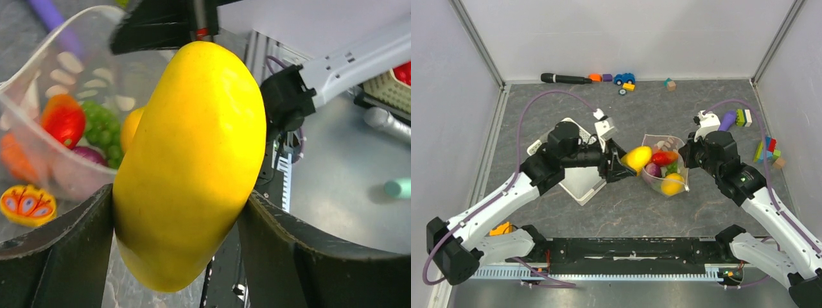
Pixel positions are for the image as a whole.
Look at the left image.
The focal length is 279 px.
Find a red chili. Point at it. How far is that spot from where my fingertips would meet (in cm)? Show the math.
Where the fingertips would meet: pixel (177, 189), depth ≈ 14.9 cm
Red chili: pixel (63, 121), depth ≈ 30.8 cm
Ahead = object depth − fingertip depth = 30.8 − 14.9 = 15.9 cm
Right of the fingertips ≈ -12.9 cm
Down from the fingertips ≈ -5.5 cm
Total distance = √(ahead² + right² + down²) = √(15.9² + (-12.9)² + (-5.5)²) = 21.2 cm
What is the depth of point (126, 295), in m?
0.357
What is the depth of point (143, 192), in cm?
11.1
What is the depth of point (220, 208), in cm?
10.7
